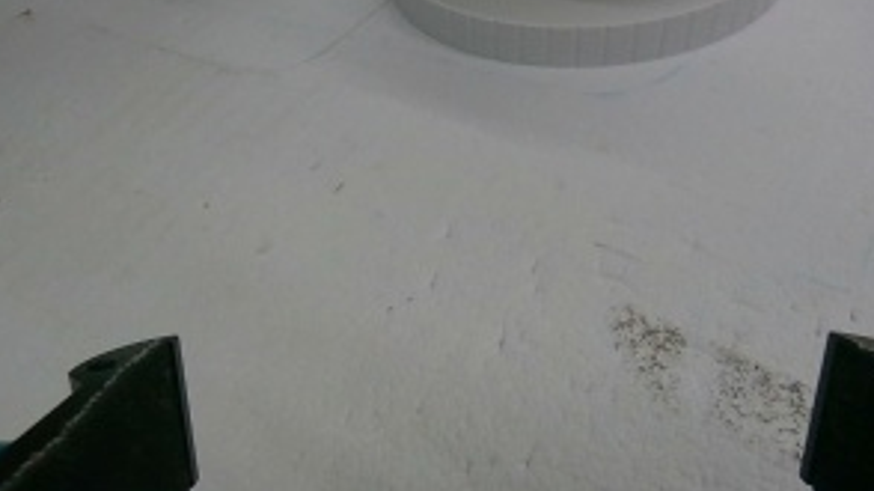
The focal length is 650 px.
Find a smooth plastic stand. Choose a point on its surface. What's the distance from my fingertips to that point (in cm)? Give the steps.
Where the fingertips would meet: pixel (478, 370), depth ≈ 11.2 cm
Smooth plastic stand: pixel (560, 22), depth ≈ 22.8 cm
Ahead = object depth - fingertip depth = 22.8 - 11.2 = 11.6 cm
Right of the fingertips ≈ 3.8 cm
Down from the fingertips ≈ -11.6 cm
Straight-line distance = √(ahead² + right² + down²) = √(11.6² + 3.8² + (-11.6)²) = 16.8 cm
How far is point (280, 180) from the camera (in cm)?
21.3
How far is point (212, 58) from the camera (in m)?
0.265
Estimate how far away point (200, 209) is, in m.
0.209
